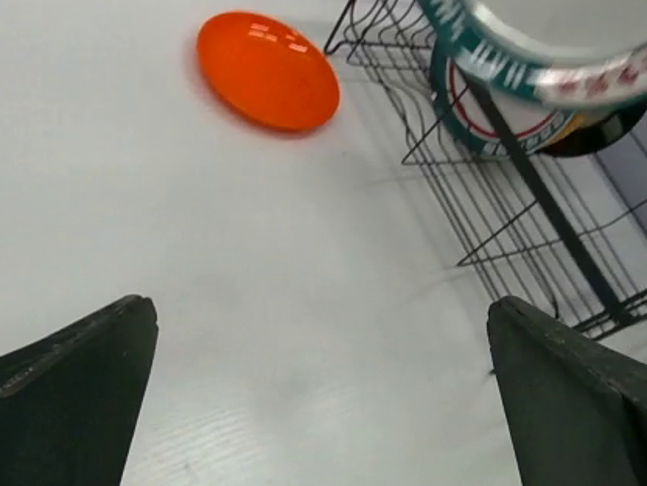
From the lens, point 126,234 is about 44.5cm away.
The camera is separated from point 571,438 by 9.5cm.
Looking through the camera, point 230,440 is about 40.6cm away.
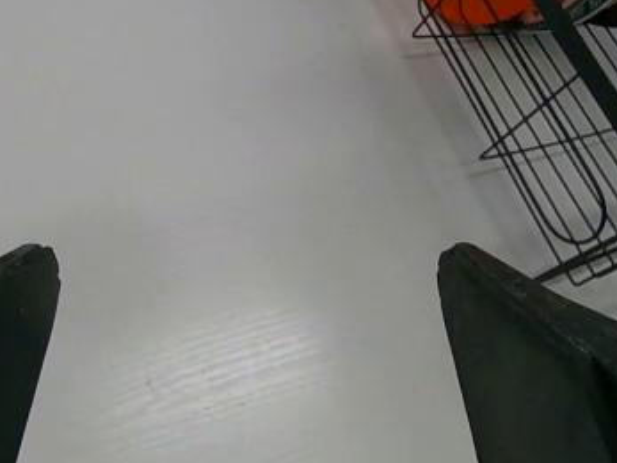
From the lens, point 434,43 is about 60.6cm away.
The camera is separated from point 153,239 by 41.4cm.
Looking through the camera, point 390,371 is about 44.7cm away.
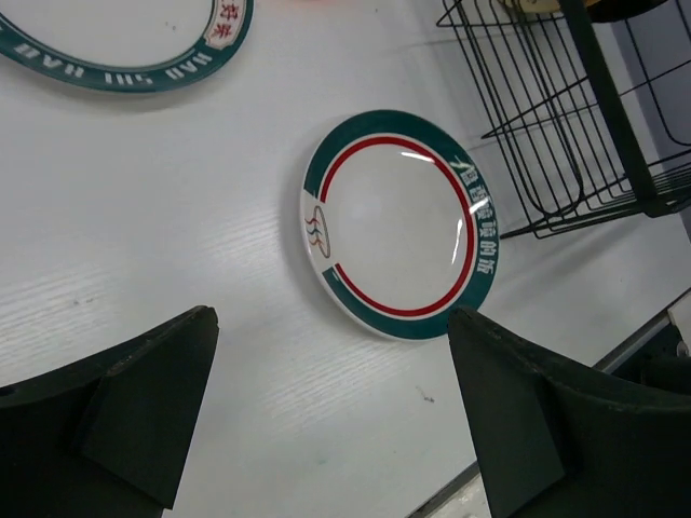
From the lens, point 444,353 is about 37.2cm away.
The camera is separated from point 529,75 by 49.5cm.
Looking through the camera, point 390,401 is about 33.9cm away.
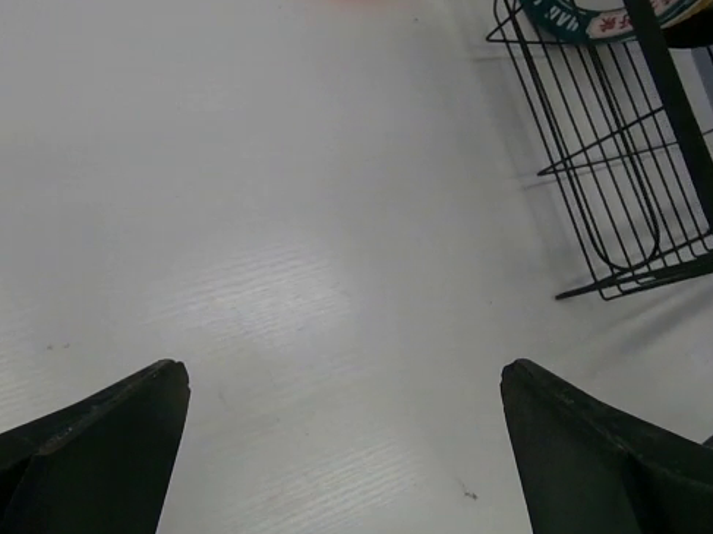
From the lens, point 688,231 is about 58.6cm away.
The camera is separated from point 34,259 by 28.4cm.
Looking through the camera, point 333,255 is about 36.9cm away.
